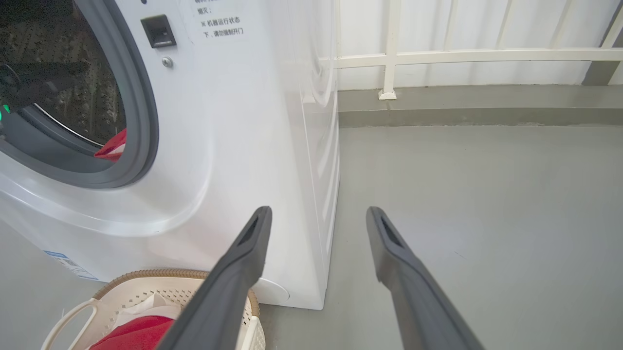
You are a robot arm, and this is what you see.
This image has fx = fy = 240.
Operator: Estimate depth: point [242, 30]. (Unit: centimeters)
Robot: 15.0
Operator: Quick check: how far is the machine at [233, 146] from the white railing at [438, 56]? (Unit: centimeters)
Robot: 90.9
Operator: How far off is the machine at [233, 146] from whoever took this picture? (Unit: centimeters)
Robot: 20.8
